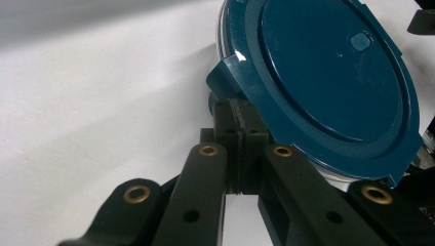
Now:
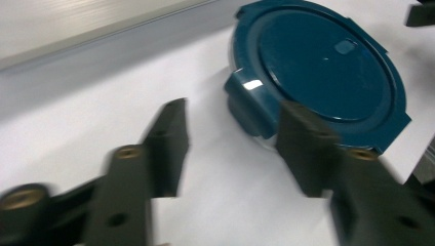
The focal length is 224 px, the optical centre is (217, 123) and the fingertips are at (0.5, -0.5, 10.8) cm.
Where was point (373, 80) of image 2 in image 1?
[389, 90]
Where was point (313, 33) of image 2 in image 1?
[326, 17]
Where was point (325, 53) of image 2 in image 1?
[339, 47]
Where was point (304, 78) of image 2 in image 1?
[313, 79]
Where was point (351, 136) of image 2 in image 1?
[359, 162]
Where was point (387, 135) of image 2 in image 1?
[400, 162]
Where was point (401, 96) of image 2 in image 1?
[415, 114]
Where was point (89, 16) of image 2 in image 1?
out of view
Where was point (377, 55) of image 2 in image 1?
[392, 59]
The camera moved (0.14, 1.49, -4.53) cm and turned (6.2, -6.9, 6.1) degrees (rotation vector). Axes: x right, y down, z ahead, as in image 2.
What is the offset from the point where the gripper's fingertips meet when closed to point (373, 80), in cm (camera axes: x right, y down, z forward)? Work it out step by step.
Same point in image 1: (389, 90)
Lens distortion: small
With the camera's turn undone = (389, 90) rotated by (-6.2, 6.9, -6.1) degrees = (429, 91)
Disparity in x = 429 - 373 = 56 px
Pixels from centre = 429 - 217 = 212 px
Depth = (focal length * move right - pixels from centre * move ahead) / disparity = (224 * 0.14 - 212 * (-4.53)) / 56 = (31.36 - (-960.36)) / 56 = 991.72 / 56 = 17.7 cm
Right of the camera ~ 12.5 cm
Down from the camera ~ -3.4 cm
From the fingertips = (right, down, depth) - fingertips = (12.5, -3.4, 17.7) - (0.5, -0.5, 10.8) = (12.0, -2.9, 6.9) cm
Between the fingers? no
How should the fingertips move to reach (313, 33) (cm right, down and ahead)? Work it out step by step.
Same point in image 1: (326, 17)
Lens distortion: small
With the camera's turn undone = (326, 17) rotated by (-6.2, 6.9, -6.1) degrees = (344, 27)
Disparity in x = 344 - 313 = 31 px
Pixels from centre = 344 - 217 = 127 px
Depth = (focal length * move right - pixels from centre * move ahead) / disparity = (224 * 0.14 - 127 * (-4.53)) / 31 = (31.36 - (-575.31)) / 31 = 606.67 / 31 = 19.6 cm
Right of the camera = (x - centre x) * depth / focal length = (313 - 217) * 19.6 / 224 = 8.4 cm
Down from the camera = (y - centre y) * depth / focal length = (33 - 123) * 19.6 / 224 = -7.9 cm
From the fingertips = (right, down, depth) - fingertips = (8.4, -7.9, 19.6) - (0.5, -0.5, 10.8) = (7.9, -7.4, 8.8) cm
Between the fingers? no
